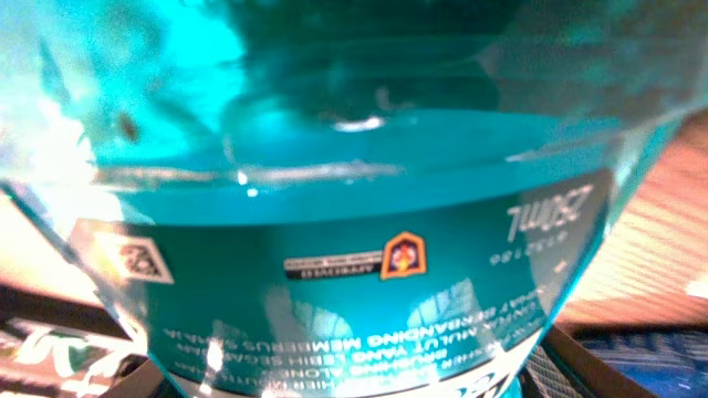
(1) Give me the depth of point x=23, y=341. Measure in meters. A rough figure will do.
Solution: 0.26 m
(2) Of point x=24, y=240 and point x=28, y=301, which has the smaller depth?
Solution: point x=24, y=240
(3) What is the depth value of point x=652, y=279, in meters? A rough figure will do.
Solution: 0.12 m
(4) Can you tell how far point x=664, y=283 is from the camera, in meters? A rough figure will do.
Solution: 0.12 m
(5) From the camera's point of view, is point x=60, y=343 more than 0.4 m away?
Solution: no
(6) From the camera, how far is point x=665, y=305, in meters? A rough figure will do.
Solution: 0.14 m
